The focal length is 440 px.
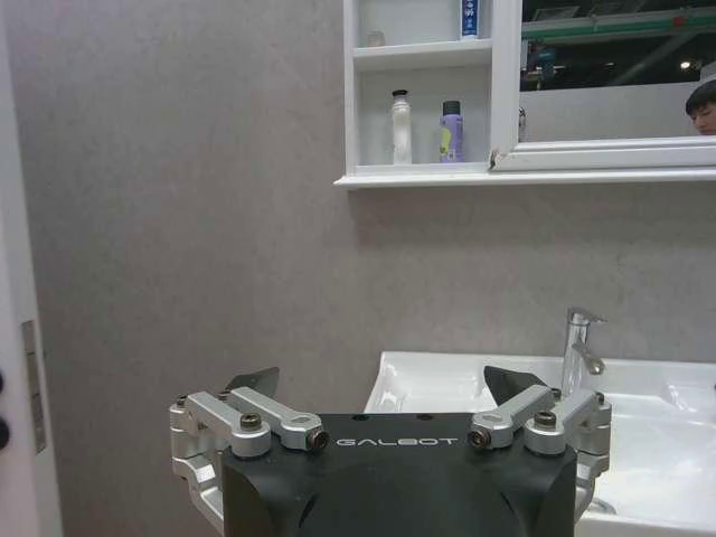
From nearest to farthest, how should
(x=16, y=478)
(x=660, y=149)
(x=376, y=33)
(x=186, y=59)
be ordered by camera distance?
1. (x=16, y=478)
2. (x=660, y=149)
3. (x=376, y=33)
4. (x=186, y=59)

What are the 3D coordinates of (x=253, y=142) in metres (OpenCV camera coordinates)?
(-0.237, -0.293, 0.968)

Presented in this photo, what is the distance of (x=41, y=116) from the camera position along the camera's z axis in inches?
40.83

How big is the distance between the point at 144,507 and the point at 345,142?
107.0cm

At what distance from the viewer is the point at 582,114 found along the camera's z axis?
2.591 ft

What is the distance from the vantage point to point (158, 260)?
40.95 inches

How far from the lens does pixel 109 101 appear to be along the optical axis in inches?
39.63

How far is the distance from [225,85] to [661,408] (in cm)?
111.3

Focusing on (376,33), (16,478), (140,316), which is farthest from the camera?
(140,316)

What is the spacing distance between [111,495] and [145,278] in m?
0.609

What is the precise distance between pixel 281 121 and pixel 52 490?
761 mm

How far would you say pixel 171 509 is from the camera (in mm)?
1138

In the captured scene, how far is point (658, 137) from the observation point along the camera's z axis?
2.544 ft

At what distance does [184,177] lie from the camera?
1003mm

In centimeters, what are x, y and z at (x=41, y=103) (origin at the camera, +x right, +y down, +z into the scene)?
(-76.0, -40.9, 103.3)

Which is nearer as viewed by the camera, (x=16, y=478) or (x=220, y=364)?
(x=16, y=478)

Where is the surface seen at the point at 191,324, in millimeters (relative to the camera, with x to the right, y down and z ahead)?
(-405, 121, 1050)

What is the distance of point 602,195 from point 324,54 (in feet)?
2.088

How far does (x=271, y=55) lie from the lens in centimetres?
93.4

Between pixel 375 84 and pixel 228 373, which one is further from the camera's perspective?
pixel 228 373

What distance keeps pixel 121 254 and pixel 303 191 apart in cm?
48.2

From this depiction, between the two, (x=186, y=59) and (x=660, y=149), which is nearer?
(x=660, y=149)

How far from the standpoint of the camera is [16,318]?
19.50 inches
